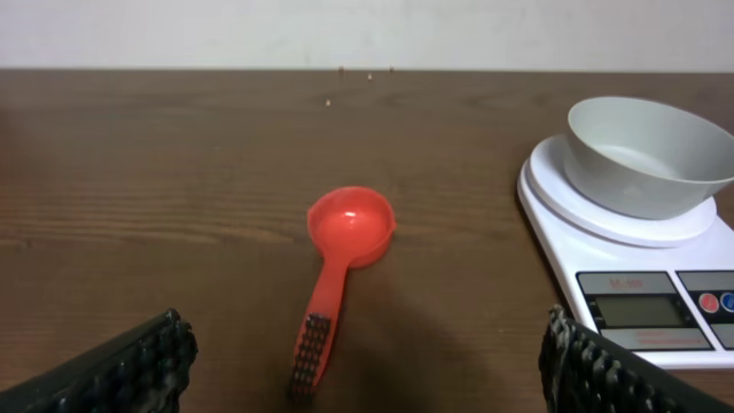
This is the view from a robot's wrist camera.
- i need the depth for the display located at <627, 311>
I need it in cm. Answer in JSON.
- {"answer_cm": 23.6}
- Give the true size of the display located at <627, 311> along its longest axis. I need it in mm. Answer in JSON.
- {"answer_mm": 50}
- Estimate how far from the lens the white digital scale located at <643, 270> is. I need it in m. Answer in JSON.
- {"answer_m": 0.257}
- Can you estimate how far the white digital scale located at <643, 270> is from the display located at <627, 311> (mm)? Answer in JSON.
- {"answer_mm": 41}
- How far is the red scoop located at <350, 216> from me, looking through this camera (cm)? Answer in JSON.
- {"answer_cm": 30.9}
